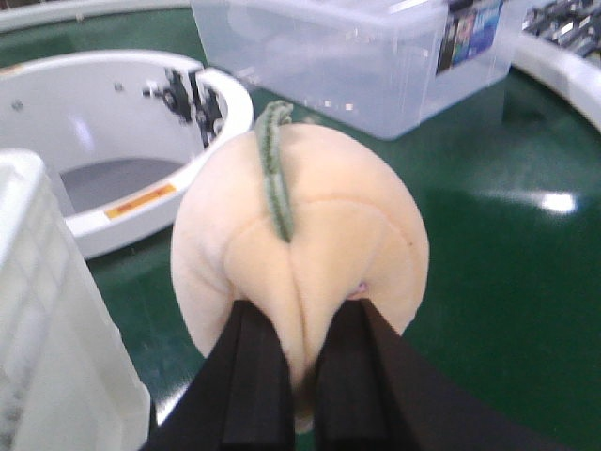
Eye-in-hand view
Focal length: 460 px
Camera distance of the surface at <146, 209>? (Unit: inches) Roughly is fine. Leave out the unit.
21

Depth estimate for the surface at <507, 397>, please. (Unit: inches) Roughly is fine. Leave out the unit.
14

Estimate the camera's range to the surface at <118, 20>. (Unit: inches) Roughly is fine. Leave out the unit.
52

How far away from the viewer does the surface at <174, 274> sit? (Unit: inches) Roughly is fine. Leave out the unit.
5

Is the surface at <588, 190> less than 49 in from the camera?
yep

